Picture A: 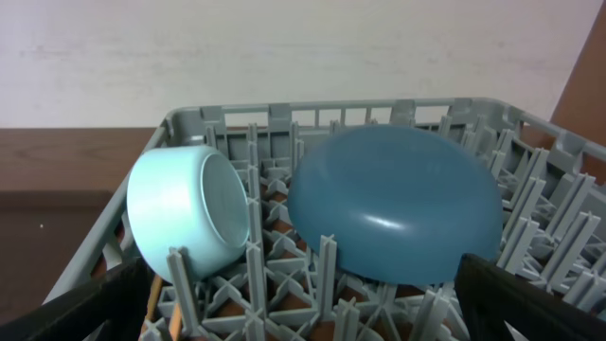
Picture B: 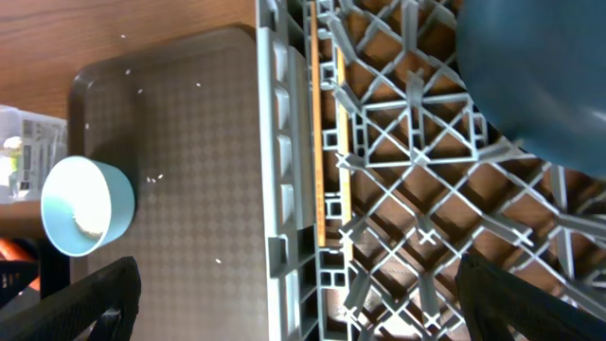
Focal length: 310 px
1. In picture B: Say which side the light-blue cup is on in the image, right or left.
left
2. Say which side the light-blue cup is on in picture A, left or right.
left
